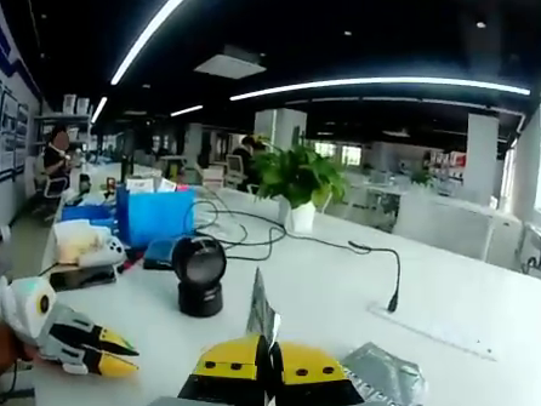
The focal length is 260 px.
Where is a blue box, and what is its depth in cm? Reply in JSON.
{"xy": [160, 215], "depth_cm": 68.2}
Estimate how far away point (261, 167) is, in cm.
87.6
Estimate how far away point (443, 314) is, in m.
0.431
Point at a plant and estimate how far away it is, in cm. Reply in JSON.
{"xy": [295, 175], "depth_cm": 85.1}
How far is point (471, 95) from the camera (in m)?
3.184
